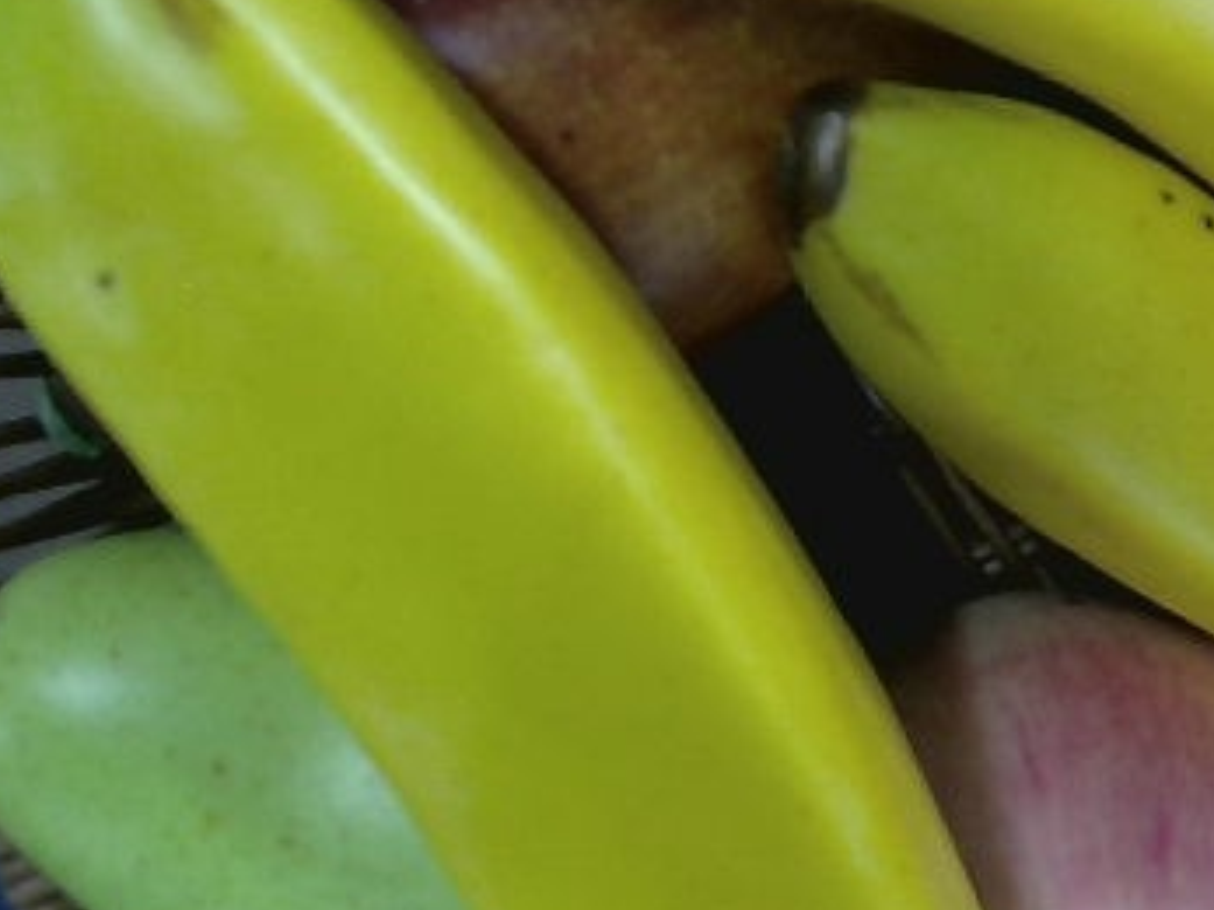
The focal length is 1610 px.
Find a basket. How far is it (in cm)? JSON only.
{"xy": [8, 474], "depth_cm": 19.3}
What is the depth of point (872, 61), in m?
0.155
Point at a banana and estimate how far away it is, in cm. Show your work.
Pixel: (383, 372)
Opposite edges: (252, 605), (655, 326)
Size in pixels = √((655 - 252)² + (605 - 326)²) = 490 px
True size ≈ 3.7 cm
Distance from the camera = focal length · true size / size in pixels = 1610 · 3.7 / 490 = 12.2 cm
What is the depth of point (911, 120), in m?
0.144
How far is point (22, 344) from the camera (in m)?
0.191
